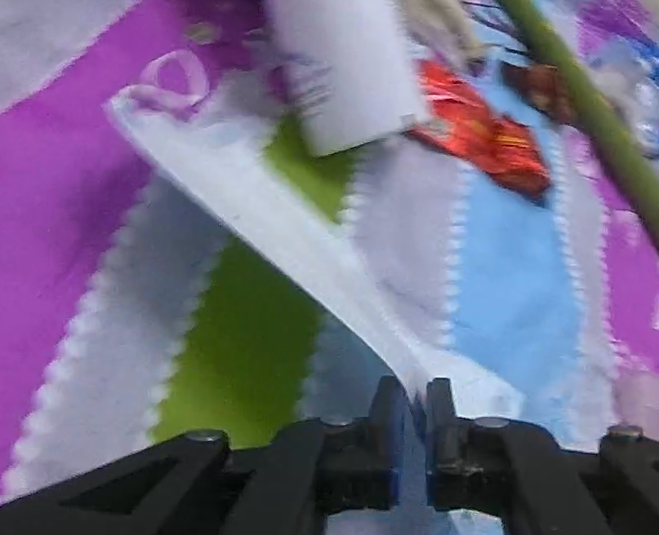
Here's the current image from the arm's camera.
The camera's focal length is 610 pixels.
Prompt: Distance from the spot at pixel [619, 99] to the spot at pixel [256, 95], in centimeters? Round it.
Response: Just about 33 cm.

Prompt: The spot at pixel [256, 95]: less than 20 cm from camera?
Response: No.

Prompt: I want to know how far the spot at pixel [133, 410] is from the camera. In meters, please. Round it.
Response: About 0.19 m from the camera.

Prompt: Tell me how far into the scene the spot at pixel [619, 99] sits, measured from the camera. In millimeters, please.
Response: About 470 mm.

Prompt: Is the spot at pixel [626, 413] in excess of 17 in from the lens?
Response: No.

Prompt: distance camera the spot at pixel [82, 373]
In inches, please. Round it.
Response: The spot at pixel [82, 373] sits about 7 in away.

